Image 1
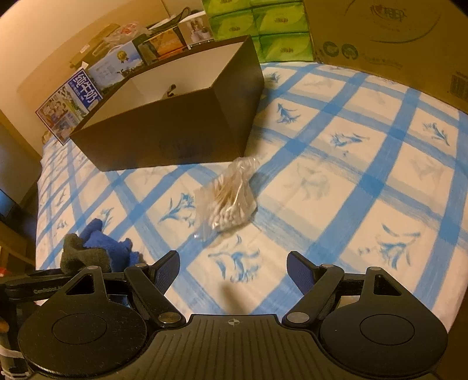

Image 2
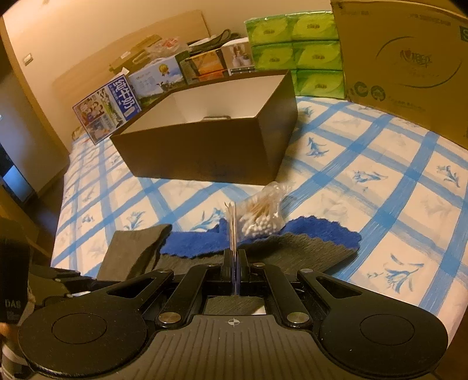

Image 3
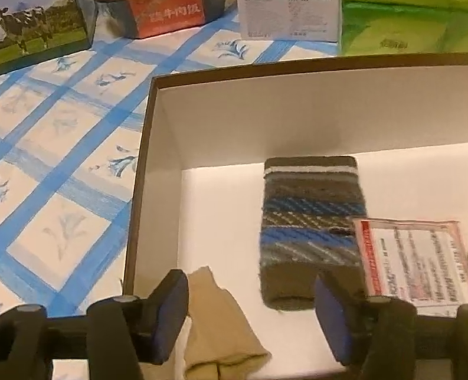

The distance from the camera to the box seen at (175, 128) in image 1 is 27.2 cm.
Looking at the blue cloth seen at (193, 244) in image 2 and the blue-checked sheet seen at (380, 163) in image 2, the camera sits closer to the blue cloth.
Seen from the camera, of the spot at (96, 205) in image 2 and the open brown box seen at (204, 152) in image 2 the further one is the spot at (96, 205) in image 2.
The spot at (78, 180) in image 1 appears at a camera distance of 45.1 cm.
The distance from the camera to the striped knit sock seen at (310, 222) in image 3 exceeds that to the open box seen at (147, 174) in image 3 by 6.0 cm.
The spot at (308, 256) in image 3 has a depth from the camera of 33.6 cm.
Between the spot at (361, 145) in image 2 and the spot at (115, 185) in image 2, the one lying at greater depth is the spot at (115, 185) in image 2.
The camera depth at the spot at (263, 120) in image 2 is 27.3 cm.
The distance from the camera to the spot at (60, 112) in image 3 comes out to 52.3 cm.
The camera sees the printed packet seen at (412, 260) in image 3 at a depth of 33.3 cm.
